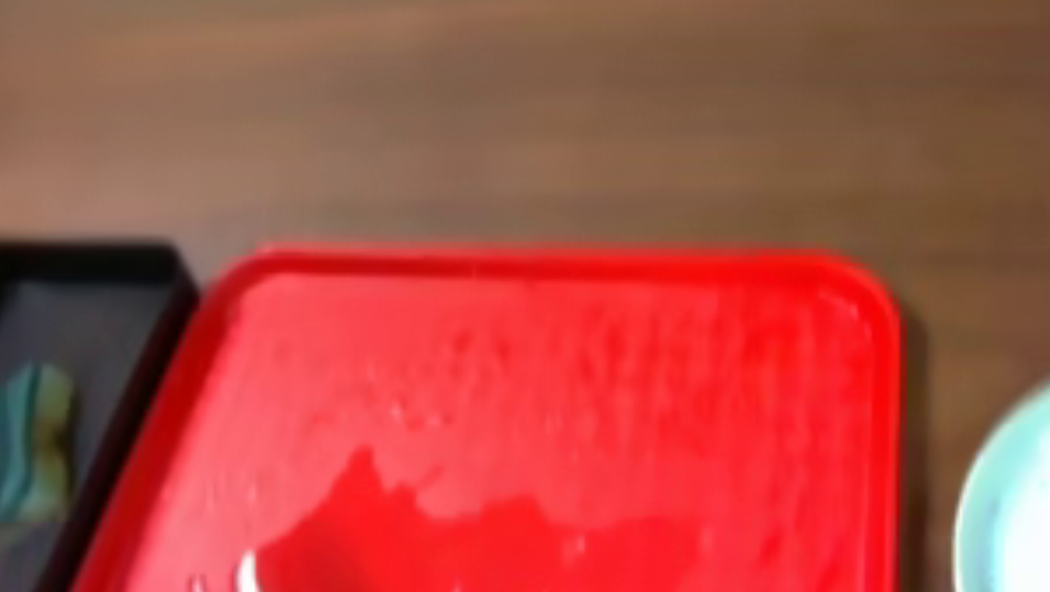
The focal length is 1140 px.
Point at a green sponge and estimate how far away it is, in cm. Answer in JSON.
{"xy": [19, 408], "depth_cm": 65.5}
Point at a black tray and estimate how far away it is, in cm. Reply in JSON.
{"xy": [82, 310], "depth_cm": 73.2}
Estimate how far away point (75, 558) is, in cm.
59.6
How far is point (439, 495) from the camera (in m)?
0.573
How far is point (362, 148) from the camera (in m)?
0.760
